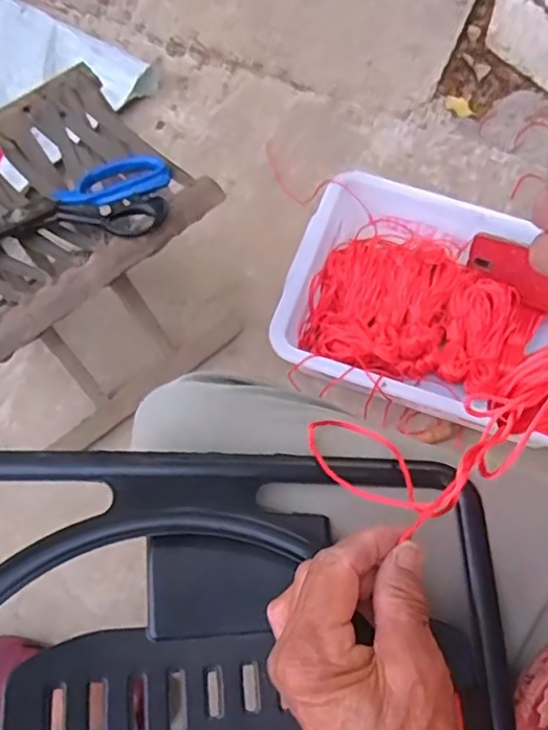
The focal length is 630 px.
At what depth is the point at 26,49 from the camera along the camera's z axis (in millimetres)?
1194

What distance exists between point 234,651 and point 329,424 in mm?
138

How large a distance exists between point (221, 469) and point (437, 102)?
3.377ft

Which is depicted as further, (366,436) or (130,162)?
(130,162)

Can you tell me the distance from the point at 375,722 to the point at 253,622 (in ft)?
0.386

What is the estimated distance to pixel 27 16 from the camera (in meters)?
1.230

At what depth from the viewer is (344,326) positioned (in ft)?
2.771

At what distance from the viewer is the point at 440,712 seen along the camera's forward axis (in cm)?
21.4

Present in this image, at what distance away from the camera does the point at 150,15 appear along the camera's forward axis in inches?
51.01

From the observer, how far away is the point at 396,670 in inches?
8.66

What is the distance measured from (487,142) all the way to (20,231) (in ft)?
2.622

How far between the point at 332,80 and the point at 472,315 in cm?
53.7

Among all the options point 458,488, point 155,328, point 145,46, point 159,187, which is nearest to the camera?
point 458,488

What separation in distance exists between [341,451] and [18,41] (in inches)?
44.49

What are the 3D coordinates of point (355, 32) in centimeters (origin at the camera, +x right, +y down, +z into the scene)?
(15.1, -57.4, 125.5)

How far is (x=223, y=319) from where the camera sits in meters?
0.962

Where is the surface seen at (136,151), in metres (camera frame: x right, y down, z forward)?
(-0.143, -0.215, 0.728)

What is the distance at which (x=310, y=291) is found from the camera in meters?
0.898

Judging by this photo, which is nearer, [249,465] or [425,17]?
[249,465]

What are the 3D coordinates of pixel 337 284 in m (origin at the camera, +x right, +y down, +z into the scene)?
(0.088, -0.099, 0.884)

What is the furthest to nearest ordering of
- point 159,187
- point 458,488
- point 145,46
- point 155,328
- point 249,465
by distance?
point 145,46 → point 155,328 → point 159,187 → point 249,465 → point 458,488

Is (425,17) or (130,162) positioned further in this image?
(425,17)

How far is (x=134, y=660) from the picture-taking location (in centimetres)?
29.9
